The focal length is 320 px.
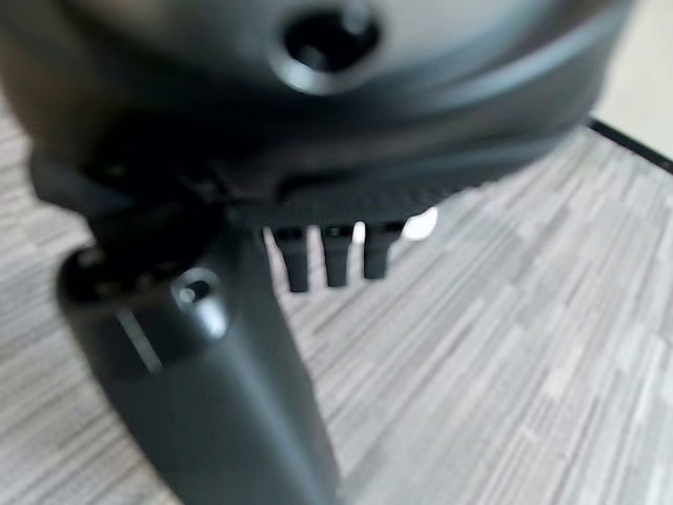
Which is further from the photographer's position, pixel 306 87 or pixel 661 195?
pixel 661 195

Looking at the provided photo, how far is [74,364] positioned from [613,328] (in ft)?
3.646

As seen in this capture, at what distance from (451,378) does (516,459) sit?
16.9 centimetres

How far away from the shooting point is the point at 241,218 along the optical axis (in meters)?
0.067

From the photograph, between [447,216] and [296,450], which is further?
[447,216]

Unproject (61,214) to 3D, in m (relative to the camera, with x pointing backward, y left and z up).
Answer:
(-0.683, 0.588, 0.106)

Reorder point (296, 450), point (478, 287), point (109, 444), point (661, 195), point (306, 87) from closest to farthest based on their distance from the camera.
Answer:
1. point (306, 87)
2. point (296, 450)
3. point (109, 444)
4. point (478, 287)
5. point (661, 195)

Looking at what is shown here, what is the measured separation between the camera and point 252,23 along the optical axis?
43 millimetres

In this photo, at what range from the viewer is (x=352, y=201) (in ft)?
0.212

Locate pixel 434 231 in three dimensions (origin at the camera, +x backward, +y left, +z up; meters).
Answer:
(-0.801, -0.250, 0.080)

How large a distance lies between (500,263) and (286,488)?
822 millimetres

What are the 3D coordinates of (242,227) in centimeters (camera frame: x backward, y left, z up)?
(-6.7, 2.0, 0.8)

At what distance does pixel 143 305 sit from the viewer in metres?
0.051

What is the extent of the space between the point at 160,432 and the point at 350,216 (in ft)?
0.189

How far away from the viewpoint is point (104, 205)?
2.20 inches

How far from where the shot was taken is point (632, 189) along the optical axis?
96.0 cm

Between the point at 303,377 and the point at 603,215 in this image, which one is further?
the point at 603,215

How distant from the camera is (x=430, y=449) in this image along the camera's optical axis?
1.851ft

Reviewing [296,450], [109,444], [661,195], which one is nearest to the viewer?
[296,450]

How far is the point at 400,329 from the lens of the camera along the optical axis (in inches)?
26.21

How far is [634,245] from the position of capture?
33.81 inches

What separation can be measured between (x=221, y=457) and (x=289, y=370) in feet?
0.070

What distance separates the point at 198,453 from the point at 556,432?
76.0cm
